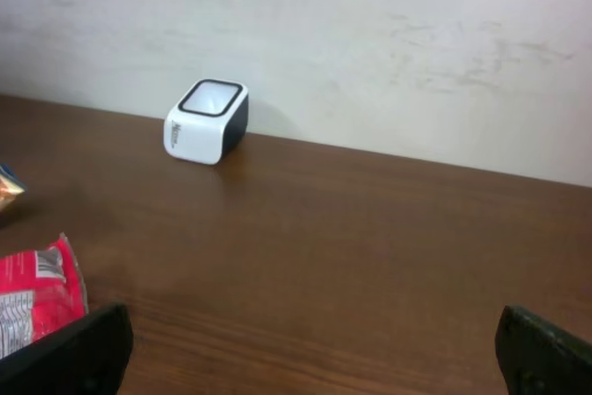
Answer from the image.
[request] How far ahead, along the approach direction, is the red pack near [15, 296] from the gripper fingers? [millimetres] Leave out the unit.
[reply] 122
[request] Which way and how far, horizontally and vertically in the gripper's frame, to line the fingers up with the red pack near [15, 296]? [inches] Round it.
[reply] left 8, then down 4
